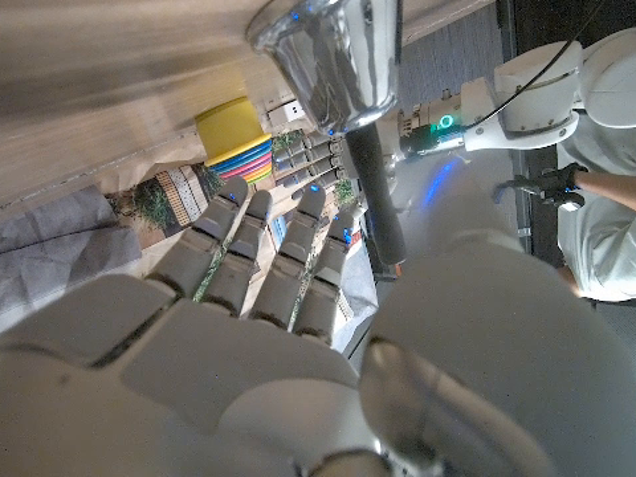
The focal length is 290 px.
The segment joining the point at 107,40 and the handle seen at 383,199 has a length of 5.0 in.
In the real scene, the point at 455,138 and the point at 3,92 are separated by 15.1 in, point to point.
The depth at the point at 107,40 is 3.1 in.
The handle seen at 383,199 lies at roughly 6.3 in from the camera.
Given the point at 260,64 and the point at 3,92, the farther one from the lens is the point at 260,64.
Of the point at 186,203 and the point at 29,64, the more remote from the camera is the point at 186,203.
Looking through the camera, the point at 101,272 is about 21.7 in away.
